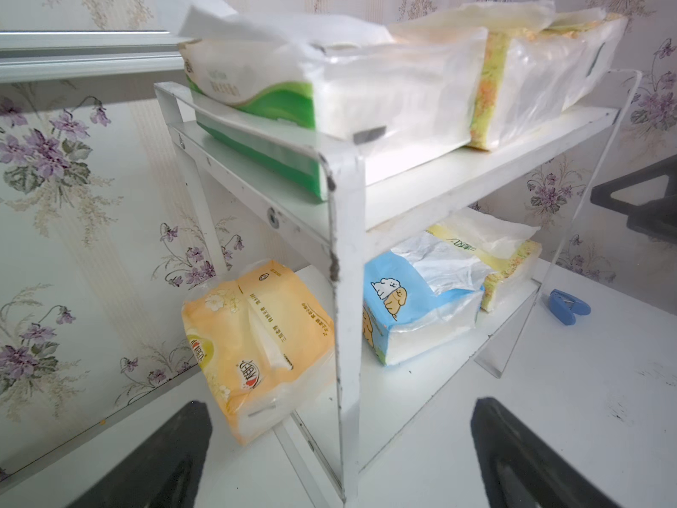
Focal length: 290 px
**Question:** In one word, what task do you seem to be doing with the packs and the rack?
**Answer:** Shelving

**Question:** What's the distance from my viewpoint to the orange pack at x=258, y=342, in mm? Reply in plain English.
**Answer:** Depth: 228 mm.

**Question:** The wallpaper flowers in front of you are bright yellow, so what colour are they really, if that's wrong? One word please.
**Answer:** Purple

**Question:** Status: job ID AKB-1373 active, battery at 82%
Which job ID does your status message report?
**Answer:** Job ID AKB-1373

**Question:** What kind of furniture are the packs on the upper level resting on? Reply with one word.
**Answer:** Shelf

